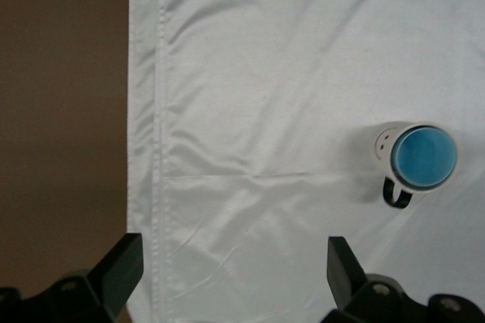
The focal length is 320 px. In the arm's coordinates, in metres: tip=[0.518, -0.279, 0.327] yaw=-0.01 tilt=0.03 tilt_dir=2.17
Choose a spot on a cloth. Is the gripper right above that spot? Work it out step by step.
Cloth: pixel (277, 45)
Where the gripper would land: (253, 158)
Gap right in the image ≈ 0.041 m
Gap up in the image ≈ 0.171 m
Image right, in the arm's axes = (cos(yaw), sin(yaw)) = (cos(-0.01), sin(-0.01)) = (1.000, -0.010)
Image up, in the arm's axes = (-sin(yaw), cos(yaw)) = (0.010, 1.000)
Move = gap right × image right + gap up × image up = 0.041 × (1.000, -0.010) + 0.171 × (0.010, 1.000) = (0.043, 0.171) m
New position = tip + move = (0.518, -0.279) + (0.043, 0.171) = (0.561, -0.108) m
Length of the move = √(0.043² + 0.171²) = 0.176 m
Lined up (within 0.02 m)? 0.176 ≥ 0.02, so no
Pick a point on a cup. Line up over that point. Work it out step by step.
Cup: pixel (414, 154)
Where the gripper would land: (253, 158)
Gap right in the image ≈ 0.211 m
Gap up in the image ≈ 0.013 m
Image right, in the arm's axes = (cos(yaw), sin(yaw)) = (cos(-0.01), sin(-0.01)) = (1.000, -0.010)
Image up, in the arm's axes = (-sin(yaw), cos(yaw)) = (0.010, 1.000)
Move = gap right × image right + gap up × image up = 0.211 × (1.000, -0.010) + 0.013 × (0.010, 1.000) = (0.211, 0.011) m
New position = tip + move = (0.518, -0.279) + (0.211, 0.011) = (0.729, -0.268) m
Length of the move = √(0.211² + 0.011²) = 0.211 m
Lined up before moving (within 0.02 m)? 0.211 ≥ 0.02, so no
